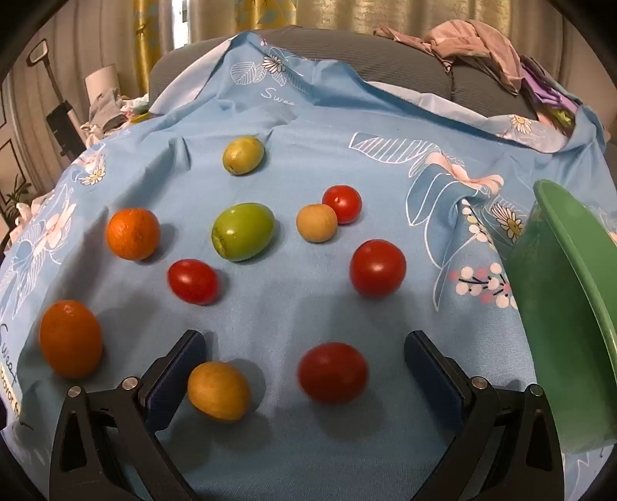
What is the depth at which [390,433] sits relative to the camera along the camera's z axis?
0.078m

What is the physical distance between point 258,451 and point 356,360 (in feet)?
0.188

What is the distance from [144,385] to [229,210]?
104 millimetres

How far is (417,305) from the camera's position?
124 mm

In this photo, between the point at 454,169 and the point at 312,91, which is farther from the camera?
the point at 312,91

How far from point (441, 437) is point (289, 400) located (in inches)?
2.85

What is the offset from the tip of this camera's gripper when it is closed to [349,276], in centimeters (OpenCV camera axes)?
(2.2, -3.0, 0.2)

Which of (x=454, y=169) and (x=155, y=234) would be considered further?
(x=454, y=169)

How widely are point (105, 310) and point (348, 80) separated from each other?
19.94 inches

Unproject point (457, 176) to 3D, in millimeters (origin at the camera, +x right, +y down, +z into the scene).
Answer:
(153, -90, 196)

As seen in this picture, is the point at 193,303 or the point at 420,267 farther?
the point at 420,267

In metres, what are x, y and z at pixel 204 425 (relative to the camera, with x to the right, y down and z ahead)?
(-0.045, 0.071, 0.080)

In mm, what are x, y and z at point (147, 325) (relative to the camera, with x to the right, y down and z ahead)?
(-92, 35, 111)

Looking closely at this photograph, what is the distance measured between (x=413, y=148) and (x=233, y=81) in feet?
1.281

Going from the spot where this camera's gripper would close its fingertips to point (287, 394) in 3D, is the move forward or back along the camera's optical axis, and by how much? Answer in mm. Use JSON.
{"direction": "back", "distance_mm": 36}

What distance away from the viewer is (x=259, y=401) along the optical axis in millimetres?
91

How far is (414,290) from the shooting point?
0.131 meters

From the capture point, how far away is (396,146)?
0.678ft

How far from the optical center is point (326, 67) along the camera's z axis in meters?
0.335

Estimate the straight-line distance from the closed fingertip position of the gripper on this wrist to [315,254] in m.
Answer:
0.046

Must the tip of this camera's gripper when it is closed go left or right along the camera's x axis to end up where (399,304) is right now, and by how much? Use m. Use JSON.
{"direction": "right", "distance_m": 0.051}

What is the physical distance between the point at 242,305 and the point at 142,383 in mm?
70

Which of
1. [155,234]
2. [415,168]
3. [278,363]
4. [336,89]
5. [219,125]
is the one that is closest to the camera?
[278,363]

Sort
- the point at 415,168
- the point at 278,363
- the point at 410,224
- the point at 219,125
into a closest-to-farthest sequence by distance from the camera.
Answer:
the point at 278,363, the point at 410,224, the point at 415,168, the point at 219,125

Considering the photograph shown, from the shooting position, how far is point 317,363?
86mm

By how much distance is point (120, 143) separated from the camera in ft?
0.847

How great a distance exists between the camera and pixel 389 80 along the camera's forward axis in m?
0.363
